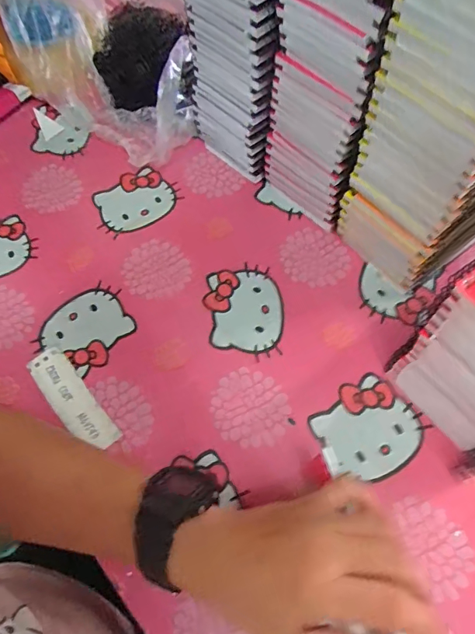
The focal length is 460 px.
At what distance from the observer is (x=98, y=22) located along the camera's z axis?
56.1 cm

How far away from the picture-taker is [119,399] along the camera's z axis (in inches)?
15.23

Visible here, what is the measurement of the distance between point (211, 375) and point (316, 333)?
0.099 meters

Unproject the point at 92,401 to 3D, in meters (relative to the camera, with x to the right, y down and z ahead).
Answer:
(-0.123, 0.071, 0.386)

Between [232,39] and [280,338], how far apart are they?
252 mm

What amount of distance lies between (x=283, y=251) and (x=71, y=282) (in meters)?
0.206

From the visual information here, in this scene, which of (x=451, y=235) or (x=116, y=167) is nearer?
(x=451, y=235)

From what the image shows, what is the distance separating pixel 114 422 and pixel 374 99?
31.4 centimetres

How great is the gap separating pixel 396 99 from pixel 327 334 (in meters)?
0.189

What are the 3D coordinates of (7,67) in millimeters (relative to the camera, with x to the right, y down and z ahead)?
(-269, -291, 532)

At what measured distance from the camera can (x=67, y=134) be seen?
0.514m

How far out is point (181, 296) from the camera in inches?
16.85

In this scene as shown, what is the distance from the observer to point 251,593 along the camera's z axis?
9.10 inches

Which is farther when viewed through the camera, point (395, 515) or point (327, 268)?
point (327, 268)

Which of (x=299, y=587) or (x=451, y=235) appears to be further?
(x=451, y=235)

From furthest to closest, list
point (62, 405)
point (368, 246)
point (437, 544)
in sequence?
point (368, 246) > point (62, 405) > point (437, 544)

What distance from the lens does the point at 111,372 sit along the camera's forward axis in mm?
396

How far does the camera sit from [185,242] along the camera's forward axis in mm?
452

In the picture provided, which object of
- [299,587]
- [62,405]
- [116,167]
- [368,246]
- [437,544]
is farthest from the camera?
[116,167]

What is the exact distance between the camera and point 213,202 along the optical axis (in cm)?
47.2

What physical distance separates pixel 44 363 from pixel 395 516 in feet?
1.025

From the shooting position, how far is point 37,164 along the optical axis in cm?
50.6

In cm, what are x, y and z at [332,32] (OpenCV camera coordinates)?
(6.4, -19.1, 30.7)
